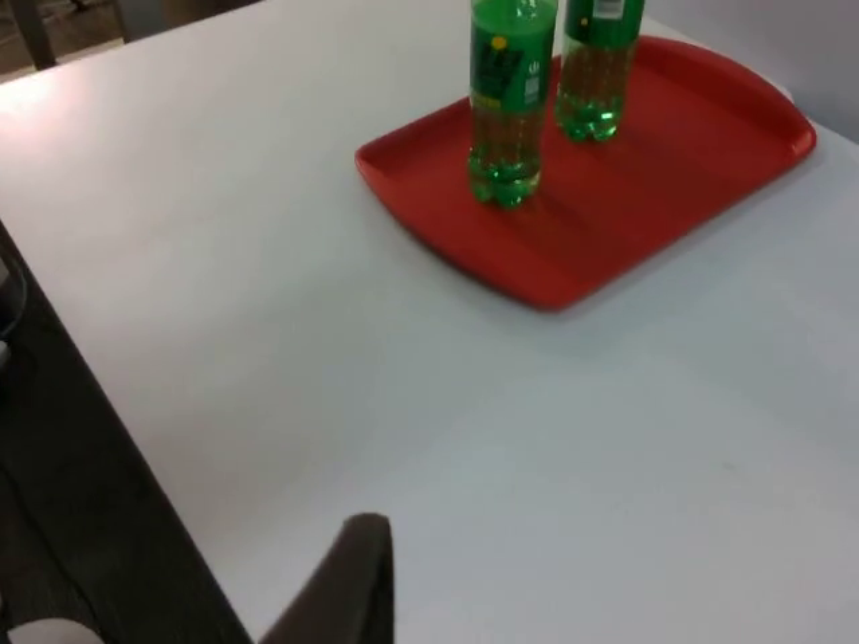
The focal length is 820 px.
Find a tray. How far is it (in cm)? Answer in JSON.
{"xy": [708, 133], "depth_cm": 75.7}
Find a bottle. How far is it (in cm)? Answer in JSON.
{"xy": [512, 30], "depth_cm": 57.4}
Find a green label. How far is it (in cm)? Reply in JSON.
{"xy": [512, 66], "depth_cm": 59.3}
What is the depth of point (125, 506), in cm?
138.4
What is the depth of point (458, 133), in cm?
76.3
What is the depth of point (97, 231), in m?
0.680
